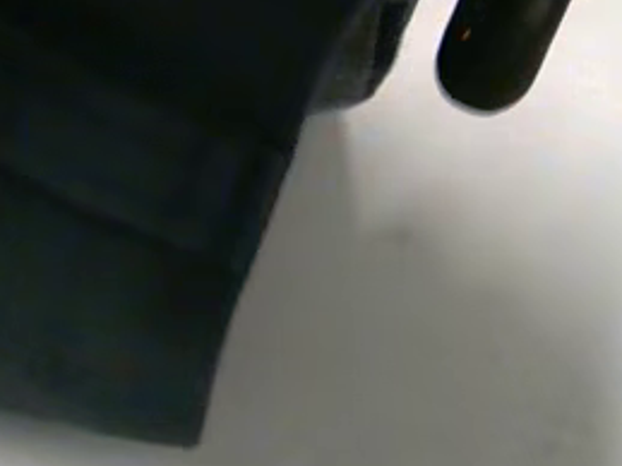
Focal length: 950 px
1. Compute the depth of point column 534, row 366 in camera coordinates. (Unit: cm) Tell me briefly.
Point column 534, row 366 is at a depth of 18.4cm.
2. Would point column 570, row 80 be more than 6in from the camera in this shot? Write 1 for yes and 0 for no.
1
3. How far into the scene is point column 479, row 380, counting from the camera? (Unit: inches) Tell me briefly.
The camera sees point column 479, row 380 at a depth of 7.0in.
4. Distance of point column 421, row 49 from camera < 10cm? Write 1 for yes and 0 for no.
0
